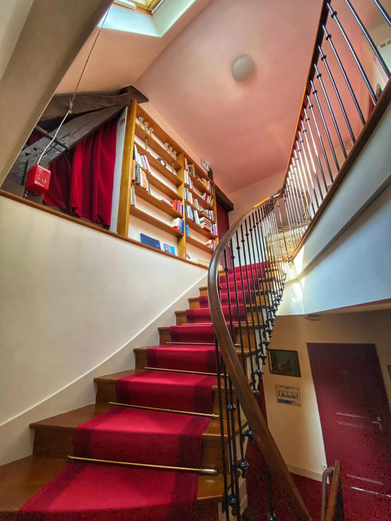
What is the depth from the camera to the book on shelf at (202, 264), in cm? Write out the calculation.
Opposite edges: (194, 261), (208, 266)
Actual size parallel to the image plane ≈ 25.2 cm
Size in the image = sqrt((208 - 194)^2 + (266 - 261)^2) = 15 px
Focal length ≈ 210 px
Depth = focal length * actual size / size in the image = 210 * 25.2 / 15 = 352.8 cm
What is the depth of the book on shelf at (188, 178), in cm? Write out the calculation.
Opposite edges: (184, 169), (191, 189)
Actual size parallel to the image plane ≈ 33.0 cm
Size in the image = sqrt((191 - 184)^2 + (189 - 169)^2) = 21 px
Depth = focal length * actual size / size in the image = 210 * 33.0 / 21 = 330.0 cm
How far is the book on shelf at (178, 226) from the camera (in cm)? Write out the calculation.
Opposite edges: (178, 217), (178, 231)
Actual size parallel to the image plane ≈ 19.3 cm
Size in the image = 231 - 217 = 14 px
Depth = focal length * actual size / size in the image = 210 * 19.3 / 14 = 289.5 cm
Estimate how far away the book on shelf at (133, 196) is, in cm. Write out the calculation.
Opposite edges: (132, 185), (133, 205)
Actual size parallel to the image plane ≈ 22.4 cm
Size in the image = sqrt((133 - 132)^2 + (205 - 185)^2) = 20 px
Depth = focal length * actual size / size in the image = 210 * 22.4 / 20 = 235.2 cm
